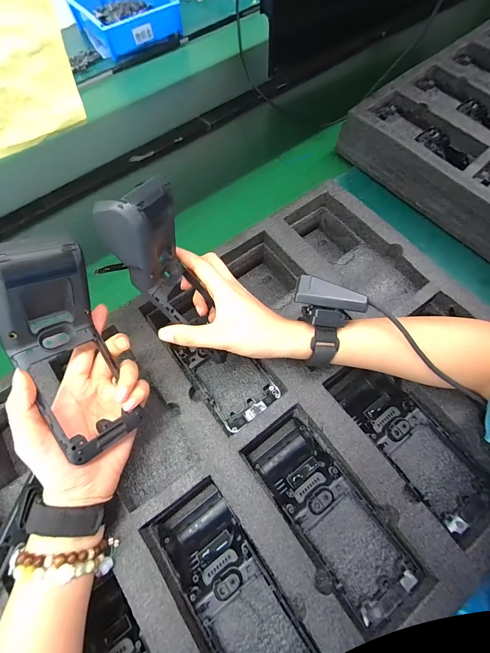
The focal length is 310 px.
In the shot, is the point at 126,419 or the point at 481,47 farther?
the point at 481,47

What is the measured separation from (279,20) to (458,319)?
142.6cm

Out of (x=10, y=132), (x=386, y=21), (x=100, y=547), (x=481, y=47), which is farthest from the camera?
(x=386, y=21)

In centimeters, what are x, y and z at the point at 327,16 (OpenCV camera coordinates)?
(30.5, -114.9, 115.6)

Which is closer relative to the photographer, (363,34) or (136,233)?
(136,233)

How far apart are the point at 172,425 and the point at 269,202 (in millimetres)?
446

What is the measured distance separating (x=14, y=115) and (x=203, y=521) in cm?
41.7

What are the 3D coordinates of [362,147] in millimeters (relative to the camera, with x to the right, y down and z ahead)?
(207, -315, 549)

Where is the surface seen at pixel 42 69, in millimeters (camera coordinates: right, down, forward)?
(-147, -187, 227)

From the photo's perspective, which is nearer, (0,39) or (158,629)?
(0,39)

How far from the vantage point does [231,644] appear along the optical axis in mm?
278

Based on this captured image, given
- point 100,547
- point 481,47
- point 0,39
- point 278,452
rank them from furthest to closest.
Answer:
point 481,47 > point 278,452 > point 100,547 > point 0,39

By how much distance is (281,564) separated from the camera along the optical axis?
0.921ft

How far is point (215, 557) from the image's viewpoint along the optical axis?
308mm

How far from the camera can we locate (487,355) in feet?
1.012

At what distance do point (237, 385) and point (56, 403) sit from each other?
184 mm

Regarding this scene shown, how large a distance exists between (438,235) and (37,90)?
0.559 m

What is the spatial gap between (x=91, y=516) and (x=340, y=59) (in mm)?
1562

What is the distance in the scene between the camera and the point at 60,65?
23.1 cm

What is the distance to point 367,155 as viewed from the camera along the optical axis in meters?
0.551

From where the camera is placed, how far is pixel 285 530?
291 millimetres

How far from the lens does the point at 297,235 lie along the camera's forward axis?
429mm

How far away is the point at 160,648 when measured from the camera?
0.260 metres
